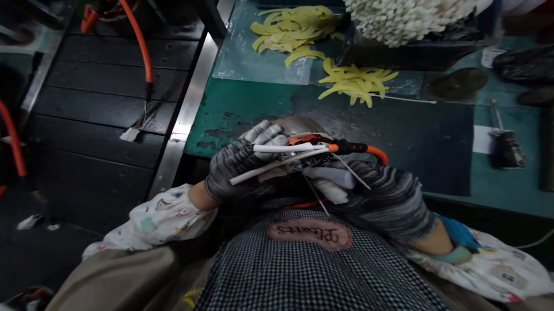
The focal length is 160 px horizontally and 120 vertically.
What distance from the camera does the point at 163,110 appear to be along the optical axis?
321mm

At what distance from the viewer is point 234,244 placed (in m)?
0.226

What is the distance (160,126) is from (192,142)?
0.097 meters

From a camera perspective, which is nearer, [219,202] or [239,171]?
[239,171]

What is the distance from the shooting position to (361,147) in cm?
17.8

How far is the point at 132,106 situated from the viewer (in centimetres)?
32.8

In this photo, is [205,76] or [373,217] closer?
[373,217]

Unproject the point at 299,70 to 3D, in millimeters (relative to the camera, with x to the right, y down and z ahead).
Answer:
(44, -225, 310)

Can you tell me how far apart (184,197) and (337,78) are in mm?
395

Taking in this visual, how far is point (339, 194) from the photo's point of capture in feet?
0.637

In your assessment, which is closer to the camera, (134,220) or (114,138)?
(134,220)

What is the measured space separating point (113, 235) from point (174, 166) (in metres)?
0.167

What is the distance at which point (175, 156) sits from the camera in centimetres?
31.5

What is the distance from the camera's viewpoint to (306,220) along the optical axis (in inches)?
11.70

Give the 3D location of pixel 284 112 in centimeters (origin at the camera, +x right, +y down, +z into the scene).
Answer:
(1.4, -11.5, 31.4)

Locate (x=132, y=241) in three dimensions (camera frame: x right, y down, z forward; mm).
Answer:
(-218, 172, 223)

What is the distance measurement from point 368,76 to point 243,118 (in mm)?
256

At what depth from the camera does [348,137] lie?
30.9 centimetres

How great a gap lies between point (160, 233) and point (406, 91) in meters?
0.506

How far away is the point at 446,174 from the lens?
306 mm

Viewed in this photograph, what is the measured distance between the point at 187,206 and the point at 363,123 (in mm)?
353

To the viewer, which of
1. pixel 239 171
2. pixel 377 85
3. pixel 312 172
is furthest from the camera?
pixel 377 85

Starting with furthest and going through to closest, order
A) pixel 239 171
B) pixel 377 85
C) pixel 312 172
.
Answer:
pixel 377 85
pixel 312 172
pixel 239 171
